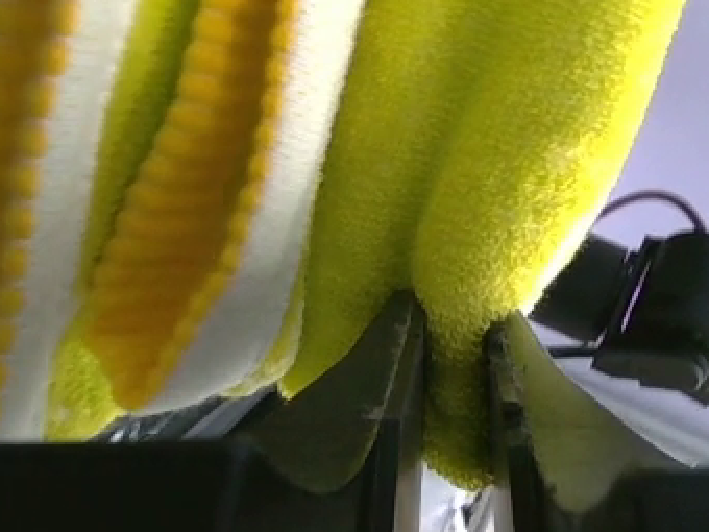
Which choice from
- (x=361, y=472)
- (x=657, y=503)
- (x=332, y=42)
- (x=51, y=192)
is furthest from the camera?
(x=332, y=42)

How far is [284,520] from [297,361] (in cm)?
10.3

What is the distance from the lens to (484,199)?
0.122 metres

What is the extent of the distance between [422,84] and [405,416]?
0.180 feet

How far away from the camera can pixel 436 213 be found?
0.126 metres

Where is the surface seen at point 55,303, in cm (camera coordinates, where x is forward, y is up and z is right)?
(10.5, -0.4, -3.6)

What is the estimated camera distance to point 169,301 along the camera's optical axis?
0.382 feet

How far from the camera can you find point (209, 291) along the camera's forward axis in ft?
0.384

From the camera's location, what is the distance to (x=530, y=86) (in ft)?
0.392

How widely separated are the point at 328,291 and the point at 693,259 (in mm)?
346

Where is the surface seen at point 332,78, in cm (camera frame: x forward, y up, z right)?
(12.0, 2.8, -0.3)

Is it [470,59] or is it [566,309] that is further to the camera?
[566,309]

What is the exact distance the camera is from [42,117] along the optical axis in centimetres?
9.1

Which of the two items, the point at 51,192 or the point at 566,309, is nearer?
the point at 51,192

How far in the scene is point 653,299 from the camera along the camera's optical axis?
422 millimetres

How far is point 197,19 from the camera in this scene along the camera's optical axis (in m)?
0.106

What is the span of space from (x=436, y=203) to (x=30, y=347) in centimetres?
5.9

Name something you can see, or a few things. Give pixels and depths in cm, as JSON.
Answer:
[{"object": "rolled yellow towel", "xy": [507, 44], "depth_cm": 12.1}]
